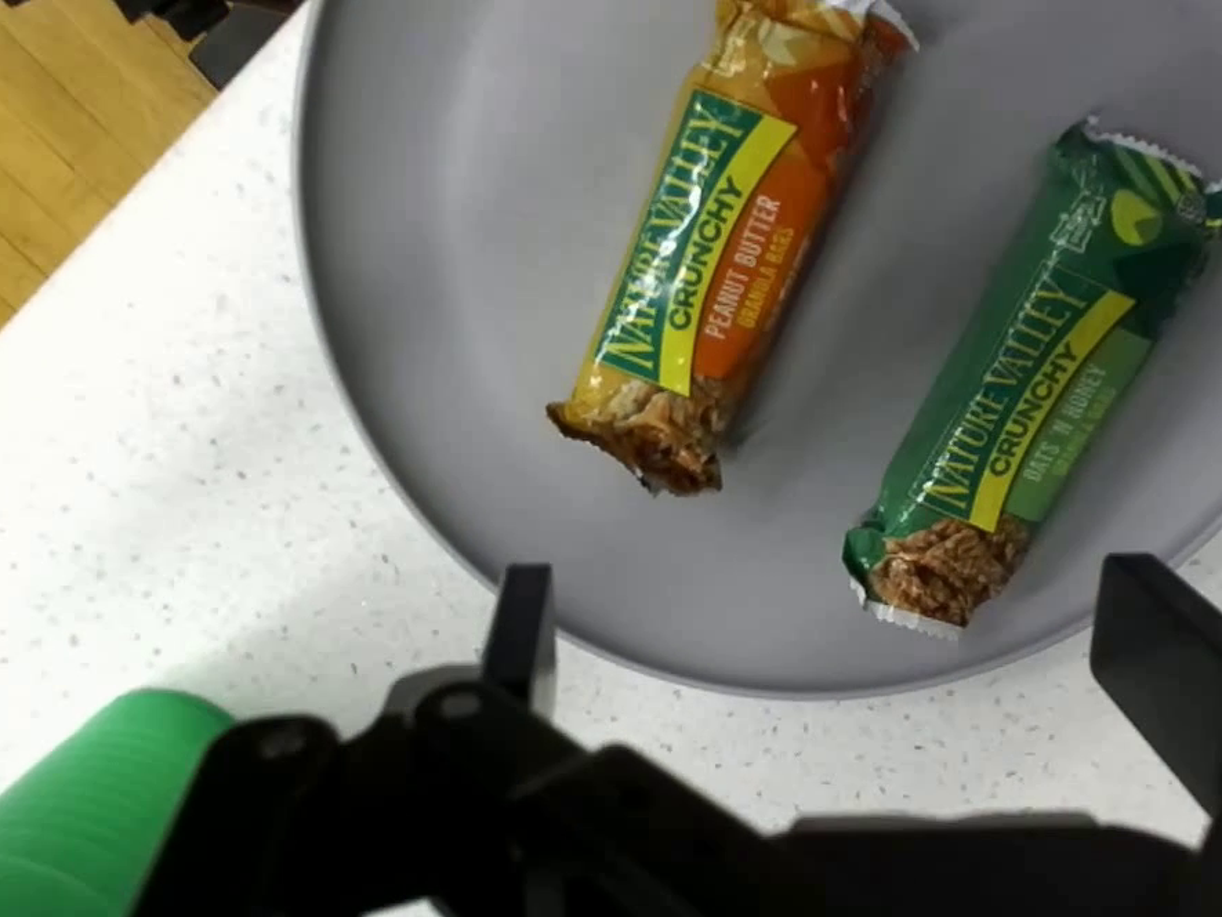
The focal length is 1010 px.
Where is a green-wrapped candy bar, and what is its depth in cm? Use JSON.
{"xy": [1127, 218], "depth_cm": 23.3}
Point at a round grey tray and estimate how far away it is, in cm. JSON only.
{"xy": [482, 101], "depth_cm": 24.5}
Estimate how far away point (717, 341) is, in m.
0.239
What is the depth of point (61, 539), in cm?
29.7
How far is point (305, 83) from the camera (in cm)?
23.2
